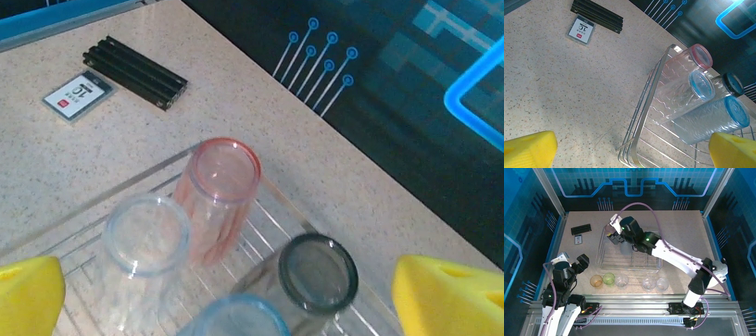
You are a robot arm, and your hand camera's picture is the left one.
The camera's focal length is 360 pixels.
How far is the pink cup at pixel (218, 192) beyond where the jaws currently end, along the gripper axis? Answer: 16.9 centimetres forward.
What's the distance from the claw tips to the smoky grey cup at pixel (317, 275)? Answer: The gap is 19.0 centimetres.
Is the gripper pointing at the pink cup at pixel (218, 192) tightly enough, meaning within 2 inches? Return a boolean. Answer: false
